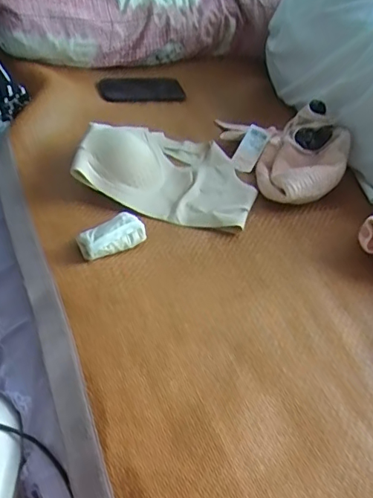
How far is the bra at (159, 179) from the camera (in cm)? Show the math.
Endpoints: (73, 158), (256, 196)
Real size ~ 30.4 cm
Size in the image = sqrt((256 - 73)**2 + (196 - 158)**2) = 187 px
Focal length ~ 500 px
Distance from the camera = focal length * real size / size in the image = 500 * 30.4 / 187 = 81.3 cm
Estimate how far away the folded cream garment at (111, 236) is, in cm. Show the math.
Endpoints: (81, 253), (142, 222)
Real size ~ 9.8 cm
Size in the image = sqrt((142 - 81)**2 + (253 - 222)**2) = 68 px
Distance from the camera = focal length * real size / size in the image = 500 * 9.8 / 68 = 72.1 cm
